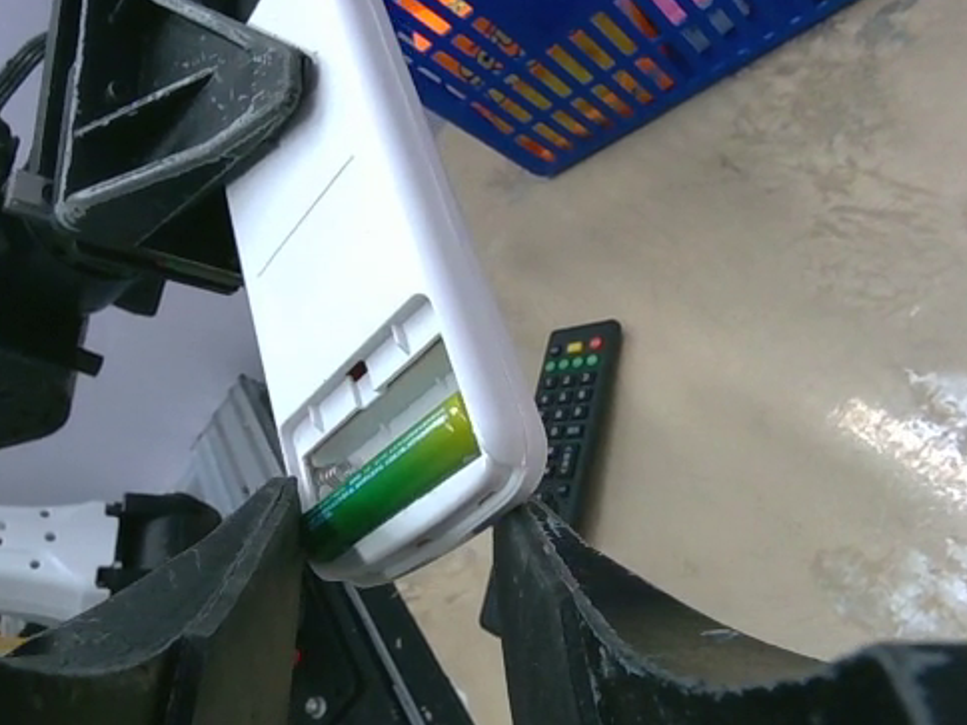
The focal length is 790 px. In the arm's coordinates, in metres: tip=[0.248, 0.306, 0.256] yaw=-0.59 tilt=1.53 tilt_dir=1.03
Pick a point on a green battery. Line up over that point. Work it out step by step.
Green battery: at (440, 444)
Where the gripper would land: (402, 496)
Gap right in the picture ≈ 0.026 m
Gap up in the picture ≈ -0.009 m, ignoring height (the point only appears above the landing spot because of the viewpoint)
Picture right, in the arm's axes = (cos(yaw), sin(yaw)) = (cos(-0.59), sin(-0.59)) = (0.831, -0.556)
Picture up, in the arm's axes = (-sin(yaw), cos(yaw)) = (0.556, 0.831)
Move = gap right * picture right + gap up * picture up = 0.026 * (0.831, -0.556) + (-0.009) * (0.556, 0.831) = (0.017, -0.022) m
Goal = tip + move = (0.248, 0.306) + (0.017, -0.022) = (0.265, 0.284) m
Length of the move = sqrt(0.017^2 + (-0.022)^2) = 0.028 m
Lined up already (within 0.02 m)? 0.028 >= 0.02, so no
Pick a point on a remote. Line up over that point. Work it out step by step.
Remote: at (582, 354)
Where the gripper would land: (402, 496)
Gap right in the picture ≈ -0.084 m, ignoring height (the point only appears right of the landing spot because of the viewpoint)
Gap up in the picture ≈ 0.211 m
Picture right, in the arm's axes = (cos(yaw), sin(yaw)) = (cos(-0.59), sin(-0.59)) = (0.831, -0.556)
Picture up, in the arm's axes = (-sin(yaw), cos(yaw)) = (0.556, 0.831)
Move = gap right * picture right + gap up * picture up = -0.084 * (0.831, -0.556) + 0.211 * (0.556, 0.831) = (0.048, 0.222) m
Goal = tip + move = (0.248, 0.306) + (0.048, 0.222) = (0.296, 0.528) m
Length of the move = sqrt(0.048^2 + 0.222^2) = 0.227 m
Lined up already (within 0.02 m)? 0.227 >= 0.02, so no
